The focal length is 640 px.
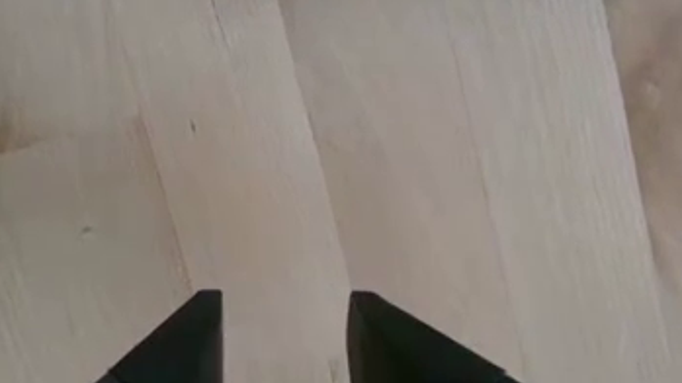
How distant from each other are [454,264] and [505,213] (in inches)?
0.83

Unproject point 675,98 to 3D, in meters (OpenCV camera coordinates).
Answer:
(0.097, -0.027, 0.206)

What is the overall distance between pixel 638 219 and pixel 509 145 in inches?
1.81

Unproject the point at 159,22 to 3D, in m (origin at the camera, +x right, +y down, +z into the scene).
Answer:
(-0.052, -0.048, 0.174)

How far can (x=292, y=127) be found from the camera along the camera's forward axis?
7.23 inches

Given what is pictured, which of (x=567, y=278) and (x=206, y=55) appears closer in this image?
(x=206, y=55)

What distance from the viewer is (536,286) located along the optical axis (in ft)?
0.66

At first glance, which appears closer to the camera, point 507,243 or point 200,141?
point 200,141

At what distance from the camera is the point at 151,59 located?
0.17 m

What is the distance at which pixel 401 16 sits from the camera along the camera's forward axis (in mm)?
188

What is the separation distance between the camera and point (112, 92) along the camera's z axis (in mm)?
173

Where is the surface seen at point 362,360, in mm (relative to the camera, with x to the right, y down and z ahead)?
(3, 25, 94)

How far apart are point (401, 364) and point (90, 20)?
0.14m

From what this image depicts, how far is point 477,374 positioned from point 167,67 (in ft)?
0.43

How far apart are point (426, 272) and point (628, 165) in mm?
68

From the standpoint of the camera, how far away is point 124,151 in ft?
0.57

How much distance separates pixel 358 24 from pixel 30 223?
11.1cm

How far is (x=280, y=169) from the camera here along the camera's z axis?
184 millimetres

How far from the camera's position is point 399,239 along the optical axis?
19.2 cm

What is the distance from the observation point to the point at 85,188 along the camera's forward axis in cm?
17.3
